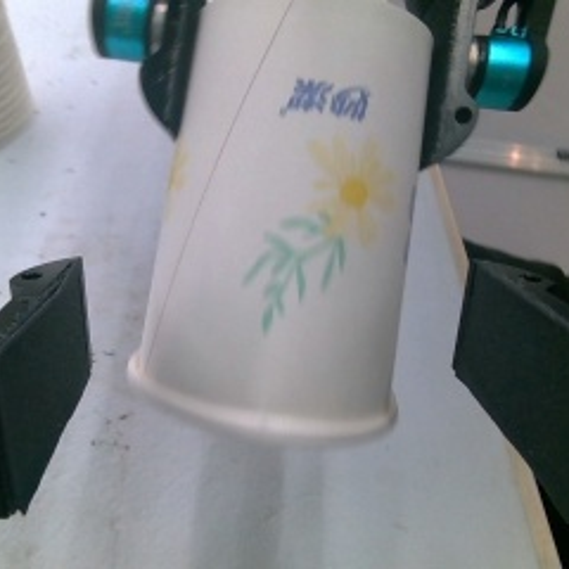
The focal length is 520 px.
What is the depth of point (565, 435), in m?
0.08
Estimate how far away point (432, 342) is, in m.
0.22
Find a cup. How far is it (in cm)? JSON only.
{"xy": [295, 238], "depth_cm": 9.5}
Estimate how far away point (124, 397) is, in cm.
19.8
